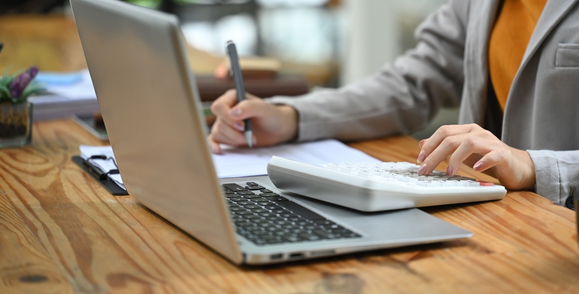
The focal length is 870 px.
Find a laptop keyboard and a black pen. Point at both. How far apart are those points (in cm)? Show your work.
Laptop keyboard: pixel (276, 217), depth ≈ 64.4 cm
Black pen: pixel (238, 87), depth ≈ 96.7 cm
Gap in the image plane ≈ 12.8 cm
Depth gap = 96.7 - 64.4 = 32.3 cm
Distance = √(gap in the image plane² + depth gap²) = √(12.8² + 32.3²) = 34.7 cm
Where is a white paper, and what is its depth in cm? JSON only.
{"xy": [289, 151], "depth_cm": 95.5}
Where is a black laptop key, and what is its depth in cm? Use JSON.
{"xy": [300, 210], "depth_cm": 66.6}
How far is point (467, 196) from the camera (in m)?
0.710
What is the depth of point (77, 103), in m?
1.206
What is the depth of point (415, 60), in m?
1.122
